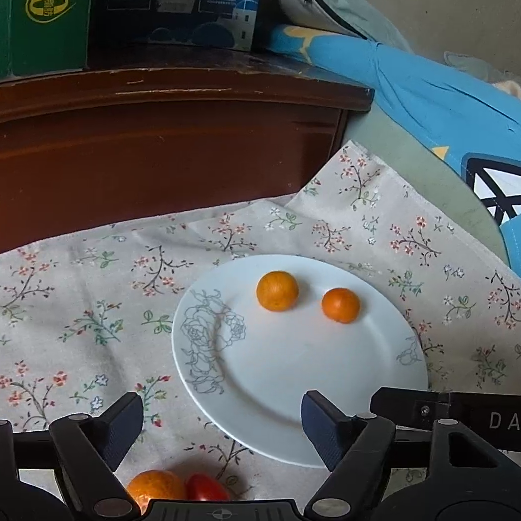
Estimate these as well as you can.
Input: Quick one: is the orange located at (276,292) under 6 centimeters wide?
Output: yes
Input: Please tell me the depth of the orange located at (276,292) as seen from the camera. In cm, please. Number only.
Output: 30.0
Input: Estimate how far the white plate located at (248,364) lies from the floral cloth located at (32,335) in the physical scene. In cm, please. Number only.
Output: 16.6
